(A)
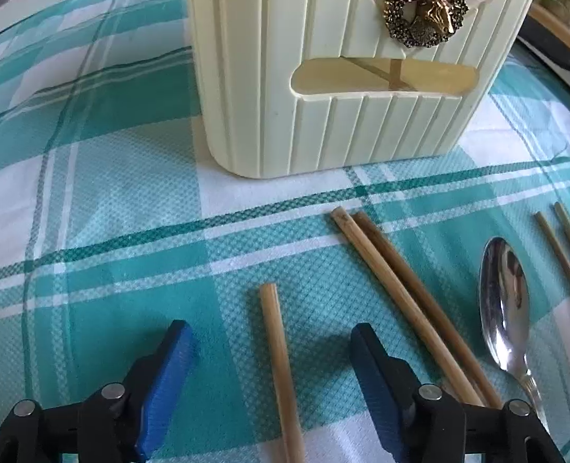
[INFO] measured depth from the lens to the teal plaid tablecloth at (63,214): 0.139 meters.
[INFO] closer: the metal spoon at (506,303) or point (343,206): The metal spoon at (506,303).
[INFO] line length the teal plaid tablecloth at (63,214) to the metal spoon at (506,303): 0.217 meters.
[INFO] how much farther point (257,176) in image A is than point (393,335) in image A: 0.032 meters.
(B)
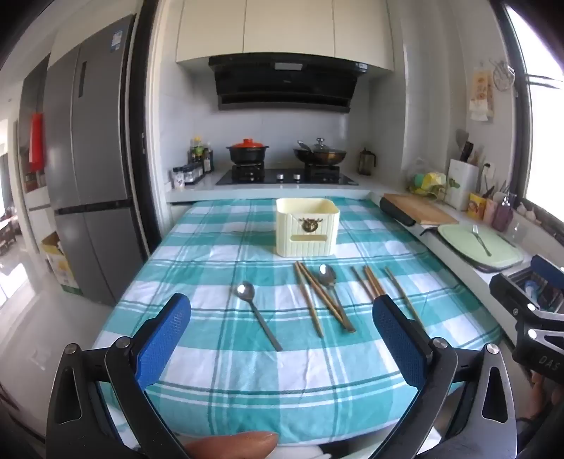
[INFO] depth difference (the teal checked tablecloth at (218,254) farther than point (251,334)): 0.237 meters.
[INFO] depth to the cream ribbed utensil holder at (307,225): 0.535 meters.
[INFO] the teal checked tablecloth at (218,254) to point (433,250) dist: 0.652 meters.
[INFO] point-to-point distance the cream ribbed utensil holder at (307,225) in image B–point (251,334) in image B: 0.295 meters.
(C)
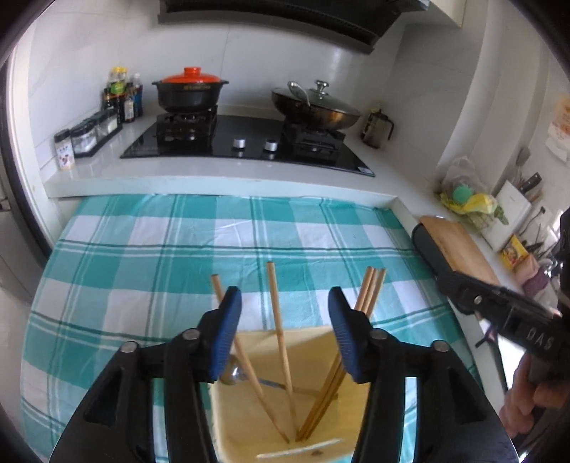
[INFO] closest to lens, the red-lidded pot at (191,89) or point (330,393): Point (330,393).
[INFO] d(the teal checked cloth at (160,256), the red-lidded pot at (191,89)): 0.470 meters.
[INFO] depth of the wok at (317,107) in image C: 0.533 meters.
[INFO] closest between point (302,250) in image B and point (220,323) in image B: Point (220,323) in image B.
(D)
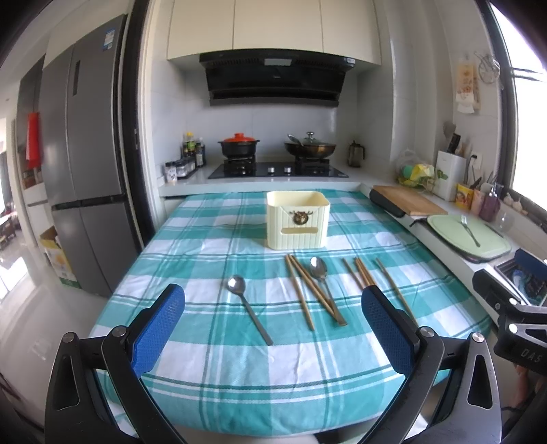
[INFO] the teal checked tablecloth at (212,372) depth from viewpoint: 0.248 meters.
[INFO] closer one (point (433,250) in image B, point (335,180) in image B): Point (433,250) in image B.
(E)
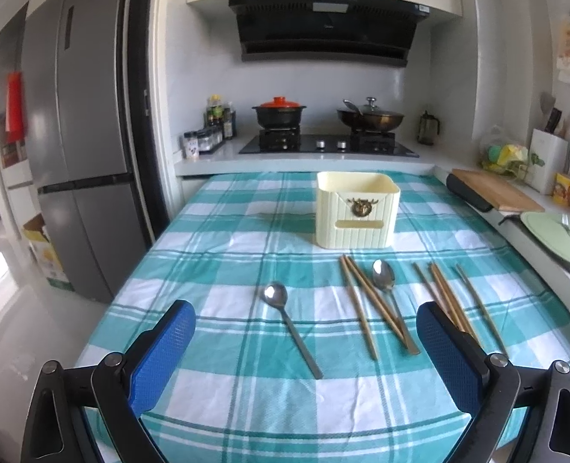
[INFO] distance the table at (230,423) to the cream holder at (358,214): 0.405 meters.
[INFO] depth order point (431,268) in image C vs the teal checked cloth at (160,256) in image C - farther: Point (431,268) in image C.
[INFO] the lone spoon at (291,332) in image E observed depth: 0.350 meters.
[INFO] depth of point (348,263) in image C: 0.421 meters.
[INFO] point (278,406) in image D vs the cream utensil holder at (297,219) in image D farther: The cream utensil holder at (297,219) in image D.
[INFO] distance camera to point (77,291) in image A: 0.121 meters.
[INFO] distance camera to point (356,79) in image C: 0.805 meters.
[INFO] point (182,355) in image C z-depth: 0.063 meters.
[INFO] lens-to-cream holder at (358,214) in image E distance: 0.483 meters.
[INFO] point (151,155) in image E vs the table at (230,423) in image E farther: Point (151,155) in image E.
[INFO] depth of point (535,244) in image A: 0.152 meters.
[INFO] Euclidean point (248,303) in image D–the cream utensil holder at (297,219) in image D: 0.239 meters.
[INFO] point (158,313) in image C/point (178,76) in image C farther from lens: Point (178,76) in image C.
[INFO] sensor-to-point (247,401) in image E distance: 0.258 meters.
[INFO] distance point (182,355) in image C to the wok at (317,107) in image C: 0.630 meters.
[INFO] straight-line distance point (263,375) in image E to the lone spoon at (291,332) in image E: 0.079 meters.
